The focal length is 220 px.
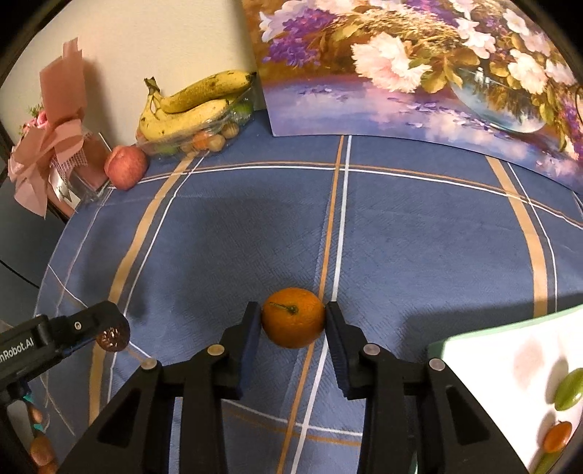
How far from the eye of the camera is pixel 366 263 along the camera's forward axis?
0.16 metres

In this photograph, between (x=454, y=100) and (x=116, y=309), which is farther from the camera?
(x=454, y=100)

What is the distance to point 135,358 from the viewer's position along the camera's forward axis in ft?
0.51

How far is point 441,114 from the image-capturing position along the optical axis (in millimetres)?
178

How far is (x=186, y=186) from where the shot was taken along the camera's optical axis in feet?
0.83

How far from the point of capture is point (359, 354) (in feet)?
0.24

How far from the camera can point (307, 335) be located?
0.10 m

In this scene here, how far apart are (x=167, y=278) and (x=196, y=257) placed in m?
0.04

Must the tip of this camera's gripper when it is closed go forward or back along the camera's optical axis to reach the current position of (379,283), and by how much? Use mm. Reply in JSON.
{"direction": "forward", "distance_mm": 20}

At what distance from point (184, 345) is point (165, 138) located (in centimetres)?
27.5

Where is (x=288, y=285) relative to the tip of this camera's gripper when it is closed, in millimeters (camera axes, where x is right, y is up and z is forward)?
(-3, 11, 35)

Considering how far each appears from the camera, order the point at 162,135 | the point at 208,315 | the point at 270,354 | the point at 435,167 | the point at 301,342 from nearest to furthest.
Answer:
the point at 301,342 < the point at 270,354 < the point at 208,315 < the point at 435,167 < the point at 162,135

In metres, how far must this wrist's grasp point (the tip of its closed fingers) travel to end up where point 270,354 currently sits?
0.04

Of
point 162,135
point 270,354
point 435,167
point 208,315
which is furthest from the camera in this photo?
point 162,135

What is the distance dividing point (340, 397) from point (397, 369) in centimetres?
8.1

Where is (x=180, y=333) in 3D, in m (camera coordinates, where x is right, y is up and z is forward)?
(-0.092, -0.069, 0.162)

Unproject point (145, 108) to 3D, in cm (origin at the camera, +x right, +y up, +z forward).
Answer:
(-24.5, 23.9, 26.0)

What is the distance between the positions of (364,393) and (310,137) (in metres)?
0.27

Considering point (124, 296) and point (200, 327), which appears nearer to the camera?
point (200, 327)

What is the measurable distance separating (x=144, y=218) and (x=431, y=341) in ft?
1.08

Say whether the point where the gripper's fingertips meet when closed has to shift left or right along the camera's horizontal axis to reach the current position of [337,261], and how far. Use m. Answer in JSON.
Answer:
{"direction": "right", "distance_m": 0.034}

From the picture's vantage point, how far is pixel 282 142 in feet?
0.84

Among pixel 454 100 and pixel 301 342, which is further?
pixel 454 100

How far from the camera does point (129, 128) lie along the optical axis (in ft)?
1.16

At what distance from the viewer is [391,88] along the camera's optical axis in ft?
0.59

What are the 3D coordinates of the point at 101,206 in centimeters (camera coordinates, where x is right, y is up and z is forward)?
(-37.0, 8.7, 31.4)

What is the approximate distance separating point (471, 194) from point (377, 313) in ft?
0.52
